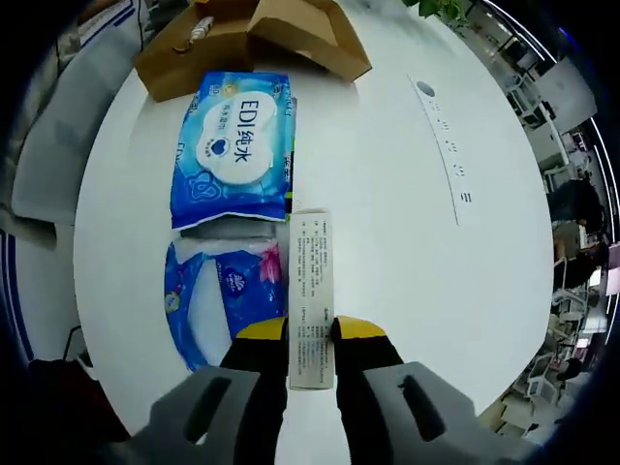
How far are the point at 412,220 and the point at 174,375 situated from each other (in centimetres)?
32.7

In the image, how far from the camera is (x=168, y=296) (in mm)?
122

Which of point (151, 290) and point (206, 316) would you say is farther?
point (151, 290)

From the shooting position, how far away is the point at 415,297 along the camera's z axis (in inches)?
7.76

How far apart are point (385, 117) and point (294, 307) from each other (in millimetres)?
254

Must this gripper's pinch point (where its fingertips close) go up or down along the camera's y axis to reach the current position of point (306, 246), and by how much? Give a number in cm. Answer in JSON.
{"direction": "up", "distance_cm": 4.4}

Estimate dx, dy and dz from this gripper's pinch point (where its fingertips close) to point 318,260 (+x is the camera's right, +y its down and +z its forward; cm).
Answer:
(-0.7, -3.6, -0.3)

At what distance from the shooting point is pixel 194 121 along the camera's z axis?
0.166 meters

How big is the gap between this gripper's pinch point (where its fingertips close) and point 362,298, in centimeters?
7.5

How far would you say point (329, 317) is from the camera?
0.111m

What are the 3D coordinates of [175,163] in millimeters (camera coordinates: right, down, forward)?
(-123, -60, 149)

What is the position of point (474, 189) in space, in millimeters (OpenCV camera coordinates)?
(254, -62, 238)

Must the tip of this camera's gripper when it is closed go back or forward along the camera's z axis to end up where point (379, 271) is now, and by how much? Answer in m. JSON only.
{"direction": "forward", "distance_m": 0.069}

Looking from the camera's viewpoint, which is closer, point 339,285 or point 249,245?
point 249,245

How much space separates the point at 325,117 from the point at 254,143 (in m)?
0.103

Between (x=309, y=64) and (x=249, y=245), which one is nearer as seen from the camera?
(x=249, y=245)

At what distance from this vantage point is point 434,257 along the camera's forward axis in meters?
0.208

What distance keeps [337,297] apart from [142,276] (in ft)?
0.689

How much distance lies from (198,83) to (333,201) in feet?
0.782

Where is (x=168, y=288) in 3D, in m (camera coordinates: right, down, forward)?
(-0.112, 0.046, 0.126)

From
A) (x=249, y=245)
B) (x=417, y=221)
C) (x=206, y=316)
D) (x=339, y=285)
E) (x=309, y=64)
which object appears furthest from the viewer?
(x=309, y=64)

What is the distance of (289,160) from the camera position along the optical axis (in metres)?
0.168

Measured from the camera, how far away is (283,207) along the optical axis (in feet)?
0.525

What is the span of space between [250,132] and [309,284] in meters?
0.142

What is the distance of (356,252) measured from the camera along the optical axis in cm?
19.7

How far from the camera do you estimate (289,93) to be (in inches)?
7.04

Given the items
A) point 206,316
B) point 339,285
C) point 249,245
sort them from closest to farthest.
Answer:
point 206,316 < point 249,245 < point 339,285
